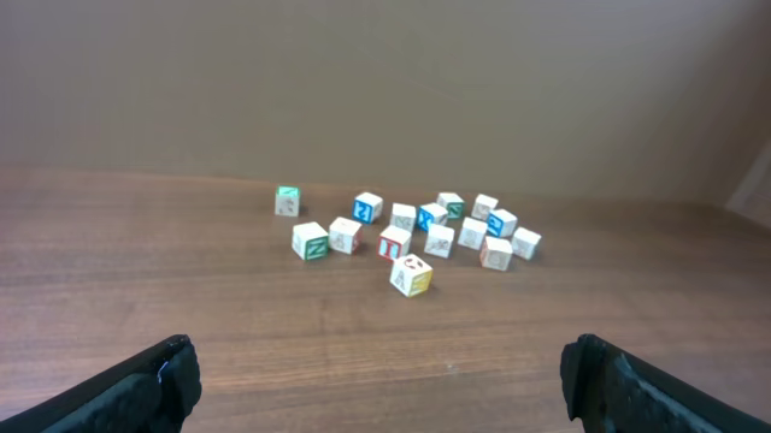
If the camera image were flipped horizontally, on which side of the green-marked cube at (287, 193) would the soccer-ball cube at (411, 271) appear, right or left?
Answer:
Left
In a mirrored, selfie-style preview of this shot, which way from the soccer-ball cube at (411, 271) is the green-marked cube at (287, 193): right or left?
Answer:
Right
